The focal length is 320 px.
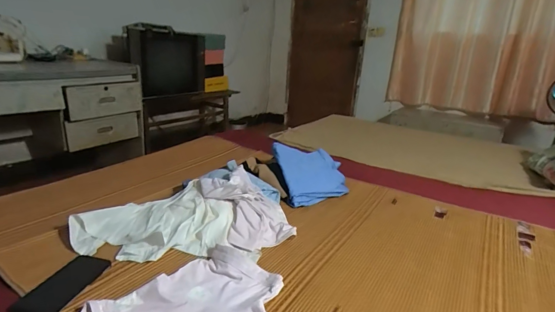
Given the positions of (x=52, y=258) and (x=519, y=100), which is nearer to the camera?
(x=52, y=258)

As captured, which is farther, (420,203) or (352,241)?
(420,203)

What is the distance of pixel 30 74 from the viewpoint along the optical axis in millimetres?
1445

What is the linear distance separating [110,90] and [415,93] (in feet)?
7.485

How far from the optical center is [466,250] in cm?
85.2

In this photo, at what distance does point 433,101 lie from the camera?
2639mm

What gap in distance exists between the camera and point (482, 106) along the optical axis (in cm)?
243.9

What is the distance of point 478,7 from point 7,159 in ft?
10.792

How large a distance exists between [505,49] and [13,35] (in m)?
3.184

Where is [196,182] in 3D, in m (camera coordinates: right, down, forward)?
(-0.234, 0.077, 0.938)

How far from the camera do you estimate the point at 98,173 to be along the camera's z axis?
1078 mm

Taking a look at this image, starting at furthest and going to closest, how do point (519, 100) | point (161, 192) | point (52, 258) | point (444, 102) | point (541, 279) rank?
point (444, 102) → point (519, 100) → point (161, 192) → point (541, 279) → point (52, 258)

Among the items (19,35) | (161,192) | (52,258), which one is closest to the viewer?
(52,258)

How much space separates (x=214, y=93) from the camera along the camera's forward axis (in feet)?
8.315

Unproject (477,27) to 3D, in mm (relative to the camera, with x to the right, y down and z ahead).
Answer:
(1461, -942, 2366)

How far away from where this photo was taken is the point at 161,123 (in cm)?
237.5

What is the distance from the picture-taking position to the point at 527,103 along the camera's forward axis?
230.3 cm

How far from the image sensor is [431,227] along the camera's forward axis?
3.123ft

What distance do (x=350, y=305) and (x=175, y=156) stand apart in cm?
90.7

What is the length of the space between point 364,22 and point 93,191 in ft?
7.789

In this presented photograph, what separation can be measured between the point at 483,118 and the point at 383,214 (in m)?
1.945

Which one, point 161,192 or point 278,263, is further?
point 161,192

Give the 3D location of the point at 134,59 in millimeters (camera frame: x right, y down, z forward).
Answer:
(-950, -639, 2150)
